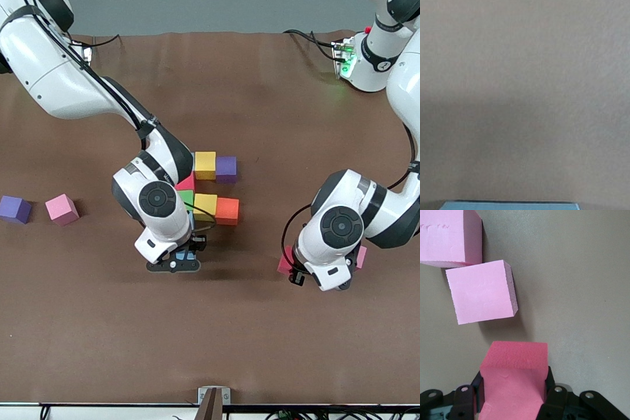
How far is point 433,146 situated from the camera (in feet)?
0.645

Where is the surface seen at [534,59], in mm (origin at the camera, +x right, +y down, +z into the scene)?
(4, -21, 193)

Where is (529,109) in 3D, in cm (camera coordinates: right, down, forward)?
(0.2, 0.3, 19.3)

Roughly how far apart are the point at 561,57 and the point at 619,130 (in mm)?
43

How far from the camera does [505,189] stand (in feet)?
0.639

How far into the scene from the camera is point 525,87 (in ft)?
0.635

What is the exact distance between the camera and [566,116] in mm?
193

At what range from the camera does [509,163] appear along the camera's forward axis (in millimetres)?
194

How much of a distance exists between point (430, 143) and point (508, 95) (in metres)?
0.044

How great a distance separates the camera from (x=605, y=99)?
19.1 cm

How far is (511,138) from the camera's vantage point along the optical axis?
0.637 feet

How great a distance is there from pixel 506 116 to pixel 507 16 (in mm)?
46

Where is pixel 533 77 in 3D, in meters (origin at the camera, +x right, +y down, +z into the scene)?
(0.004, -0.012, 0.193)

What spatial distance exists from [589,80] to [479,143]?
0.194 ft

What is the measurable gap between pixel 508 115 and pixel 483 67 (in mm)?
25

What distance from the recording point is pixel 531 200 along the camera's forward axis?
0.637 ft

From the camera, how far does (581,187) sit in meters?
0.193

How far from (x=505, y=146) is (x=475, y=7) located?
6.6 cm
